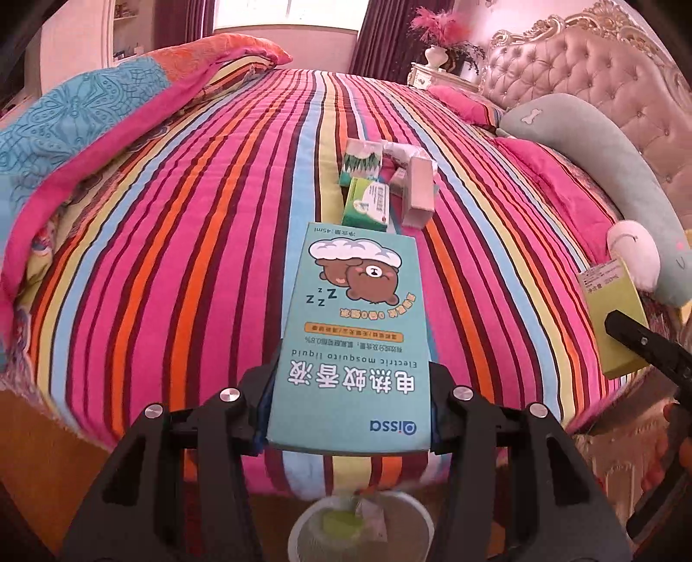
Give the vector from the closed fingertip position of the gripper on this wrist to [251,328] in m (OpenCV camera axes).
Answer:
(-0.080, 0.006, 0.083)

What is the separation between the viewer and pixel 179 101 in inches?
17.13

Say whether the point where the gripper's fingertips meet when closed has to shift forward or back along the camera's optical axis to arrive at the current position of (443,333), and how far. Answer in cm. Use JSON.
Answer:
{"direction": "forward", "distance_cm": 11.1}

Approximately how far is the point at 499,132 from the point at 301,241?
0.971 metres

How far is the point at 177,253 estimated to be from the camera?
9.70 inches

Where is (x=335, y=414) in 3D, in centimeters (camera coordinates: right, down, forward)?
(-0.3, 3.5, 6.4)

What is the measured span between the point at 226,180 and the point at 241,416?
35.5cm

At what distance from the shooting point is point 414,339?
0.079 meters

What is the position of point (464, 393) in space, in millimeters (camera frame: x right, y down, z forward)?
(37, 35, 72)

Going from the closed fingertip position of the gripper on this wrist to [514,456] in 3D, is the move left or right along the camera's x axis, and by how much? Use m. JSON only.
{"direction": "right", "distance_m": 0.050}

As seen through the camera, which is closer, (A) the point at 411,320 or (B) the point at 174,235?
(A) the point at 411,320

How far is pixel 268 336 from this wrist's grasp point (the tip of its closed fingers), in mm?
105

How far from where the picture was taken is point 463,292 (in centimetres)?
27.9

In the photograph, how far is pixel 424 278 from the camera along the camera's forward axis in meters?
0.282

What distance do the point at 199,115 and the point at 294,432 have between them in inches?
28.50

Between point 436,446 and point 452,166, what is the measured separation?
55.7cm

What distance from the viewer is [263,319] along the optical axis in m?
0.222

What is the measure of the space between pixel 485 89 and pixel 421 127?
3.828 feet

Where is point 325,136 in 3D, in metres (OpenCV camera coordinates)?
(-0.038, -0.280, 0.461)

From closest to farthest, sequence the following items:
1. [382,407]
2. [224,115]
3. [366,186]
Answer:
[382,407], [366,186], [224,115]

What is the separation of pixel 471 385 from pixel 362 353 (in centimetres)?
19.1

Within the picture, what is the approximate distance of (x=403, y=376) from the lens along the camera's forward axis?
7.2 cm

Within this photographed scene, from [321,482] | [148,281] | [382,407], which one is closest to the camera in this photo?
[382,407]

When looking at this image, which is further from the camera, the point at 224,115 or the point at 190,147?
the point at 224,115

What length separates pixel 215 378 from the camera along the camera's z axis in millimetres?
184

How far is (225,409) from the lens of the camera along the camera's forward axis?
2.48 inches
